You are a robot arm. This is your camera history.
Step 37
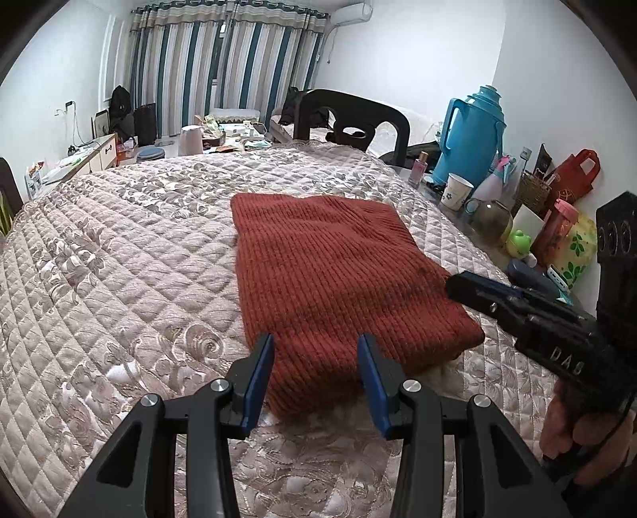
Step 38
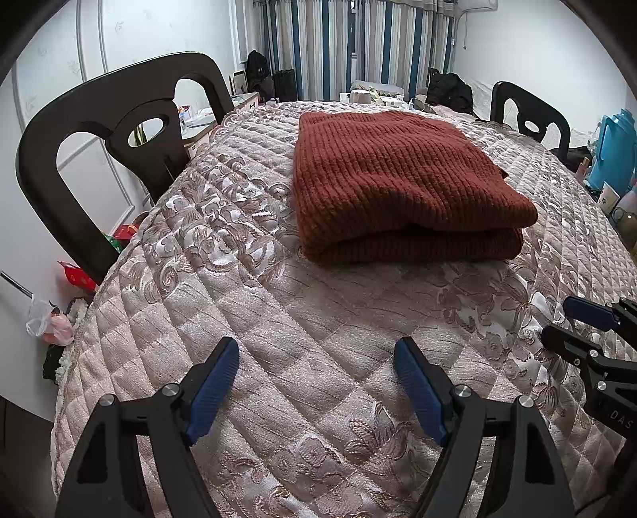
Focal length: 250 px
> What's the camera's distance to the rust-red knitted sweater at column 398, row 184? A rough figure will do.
Maybe 124 mm.
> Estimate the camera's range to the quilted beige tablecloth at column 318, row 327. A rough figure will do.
Looks like 128 mm.
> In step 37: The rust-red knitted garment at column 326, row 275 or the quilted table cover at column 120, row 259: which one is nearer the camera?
It's the rust-red knitted garment.
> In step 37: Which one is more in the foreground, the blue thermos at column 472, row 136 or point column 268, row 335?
Point column 268, row 335 is nearer.
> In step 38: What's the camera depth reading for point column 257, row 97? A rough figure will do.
Depth: 2276 mm.
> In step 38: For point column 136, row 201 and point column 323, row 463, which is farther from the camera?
point column 136, row 201
